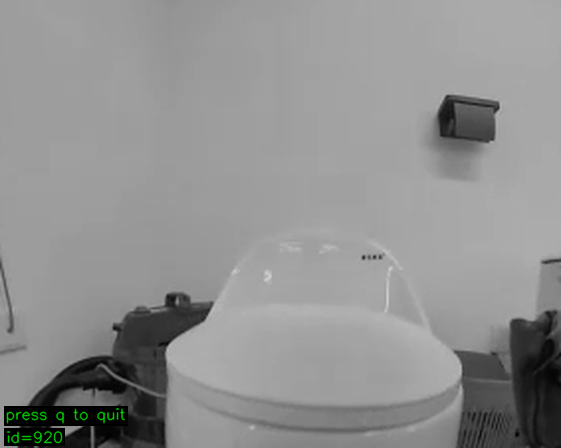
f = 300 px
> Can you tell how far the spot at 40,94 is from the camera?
approximately 27.0 inches
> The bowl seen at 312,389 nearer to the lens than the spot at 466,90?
yes
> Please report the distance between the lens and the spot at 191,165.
approximately 46.0 inches
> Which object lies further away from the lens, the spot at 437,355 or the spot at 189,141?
the spot at 189,141
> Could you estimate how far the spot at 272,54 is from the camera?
approximately 46.8 inches
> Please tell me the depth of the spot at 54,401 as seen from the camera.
approximately 21.3 inches
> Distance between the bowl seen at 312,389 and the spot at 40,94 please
approximately 37.2 inches
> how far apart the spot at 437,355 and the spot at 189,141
approximately 45.0 inches
